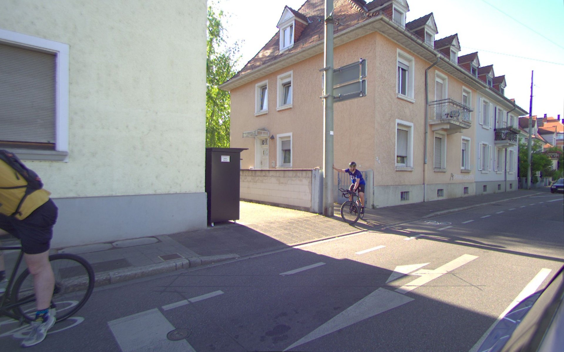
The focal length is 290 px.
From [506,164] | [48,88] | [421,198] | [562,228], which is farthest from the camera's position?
[506,164]

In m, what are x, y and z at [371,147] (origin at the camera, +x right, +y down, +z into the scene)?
(3.93, -1.02, 12.31)

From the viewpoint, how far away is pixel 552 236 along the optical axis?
7.17m

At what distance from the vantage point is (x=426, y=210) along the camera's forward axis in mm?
11411

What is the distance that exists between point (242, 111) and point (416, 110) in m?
10.7

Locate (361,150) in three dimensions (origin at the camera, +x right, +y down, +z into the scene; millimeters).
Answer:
(3618, -921, 12639)

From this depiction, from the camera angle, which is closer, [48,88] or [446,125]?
[48,88]

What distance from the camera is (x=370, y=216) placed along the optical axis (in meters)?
9.90

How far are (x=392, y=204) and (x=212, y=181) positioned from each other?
8787 millimetres

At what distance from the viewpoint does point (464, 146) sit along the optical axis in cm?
1878

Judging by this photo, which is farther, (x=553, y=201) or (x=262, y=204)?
(x=553, y=201)

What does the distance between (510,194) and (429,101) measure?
11.3 metres

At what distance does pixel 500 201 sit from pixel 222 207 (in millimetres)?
16476

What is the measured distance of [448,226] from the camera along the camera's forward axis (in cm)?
855

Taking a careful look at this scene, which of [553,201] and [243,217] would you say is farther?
[553,201]

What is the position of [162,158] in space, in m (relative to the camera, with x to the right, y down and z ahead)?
(-2.60, -0.31, 6.55)

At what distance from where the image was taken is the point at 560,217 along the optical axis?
10601 mm

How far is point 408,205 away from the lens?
1277cm

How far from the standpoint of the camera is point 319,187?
9893mm

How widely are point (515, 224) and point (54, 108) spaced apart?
40.2ft

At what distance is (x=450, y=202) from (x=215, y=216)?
12.0 meters

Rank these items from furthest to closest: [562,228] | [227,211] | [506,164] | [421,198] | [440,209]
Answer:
[506,164] > [421,198] > [440,209] > [562,228] > [227,211]

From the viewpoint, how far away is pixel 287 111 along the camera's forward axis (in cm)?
1623
